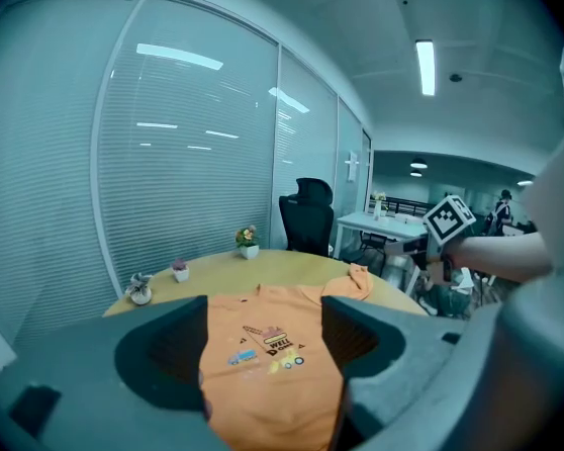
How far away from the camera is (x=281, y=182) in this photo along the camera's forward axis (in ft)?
4.00

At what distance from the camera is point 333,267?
2.237ft

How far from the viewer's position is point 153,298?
0.36 m

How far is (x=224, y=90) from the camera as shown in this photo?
708 millimetres

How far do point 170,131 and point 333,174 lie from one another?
1.79 metres

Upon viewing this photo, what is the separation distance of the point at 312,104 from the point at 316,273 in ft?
5.28

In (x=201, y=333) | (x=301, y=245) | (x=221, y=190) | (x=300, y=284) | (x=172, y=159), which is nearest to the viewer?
(x=201, y=333)

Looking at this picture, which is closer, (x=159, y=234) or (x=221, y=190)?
(x=159, y=234)

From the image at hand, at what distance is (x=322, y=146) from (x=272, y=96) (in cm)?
82.4

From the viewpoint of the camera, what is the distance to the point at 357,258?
105.3cm

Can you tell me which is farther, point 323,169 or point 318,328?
point 323,169

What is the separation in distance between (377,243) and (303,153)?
164.4 centimetres

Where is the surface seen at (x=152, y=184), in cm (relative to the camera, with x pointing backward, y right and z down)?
(-58.9, -63.9, -20.3)

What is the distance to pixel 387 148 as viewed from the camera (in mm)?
3015

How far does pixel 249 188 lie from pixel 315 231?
1.750 ft

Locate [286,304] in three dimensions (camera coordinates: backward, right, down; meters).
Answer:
(-0.414, 0.015, 0.230)

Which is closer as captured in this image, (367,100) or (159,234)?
(159,234)

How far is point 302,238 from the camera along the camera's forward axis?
1.12m

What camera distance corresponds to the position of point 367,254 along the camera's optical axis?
8.791 ft

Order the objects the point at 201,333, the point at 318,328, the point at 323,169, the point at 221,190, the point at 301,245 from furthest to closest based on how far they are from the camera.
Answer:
1. the point at 323,169
2. the point at 301,245
3. the point at 221,190
4. the point at 318,328
5. the point at 201,333

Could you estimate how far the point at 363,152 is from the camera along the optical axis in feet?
9.29

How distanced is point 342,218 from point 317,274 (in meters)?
1.31

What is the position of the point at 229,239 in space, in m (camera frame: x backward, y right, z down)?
(-1.000, -0.355, 0.095)
